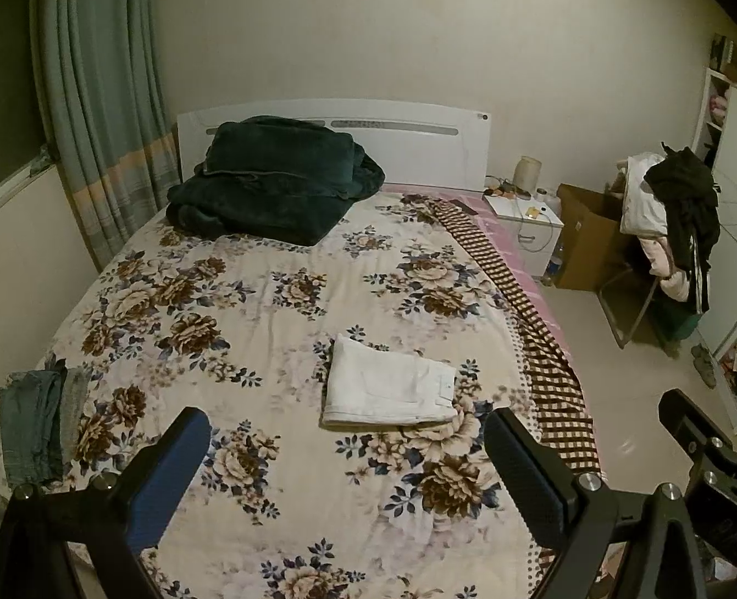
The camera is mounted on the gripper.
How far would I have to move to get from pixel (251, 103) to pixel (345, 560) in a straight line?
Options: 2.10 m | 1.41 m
2.10 m
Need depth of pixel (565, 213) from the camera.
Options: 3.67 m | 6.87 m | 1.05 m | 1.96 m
1.96 m
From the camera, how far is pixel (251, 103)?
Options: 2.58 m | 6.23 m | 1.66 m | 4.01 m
1.66 m
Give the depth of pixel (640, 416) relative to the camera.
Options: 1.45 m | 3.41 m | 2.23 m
1.45 m
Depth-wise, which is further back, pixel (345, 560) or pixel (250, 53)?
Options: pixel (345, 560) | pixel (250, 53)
pixel (250, 53)
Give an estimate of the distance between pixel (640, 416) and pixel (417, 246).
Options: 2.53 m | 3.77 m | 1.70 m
1.70 m
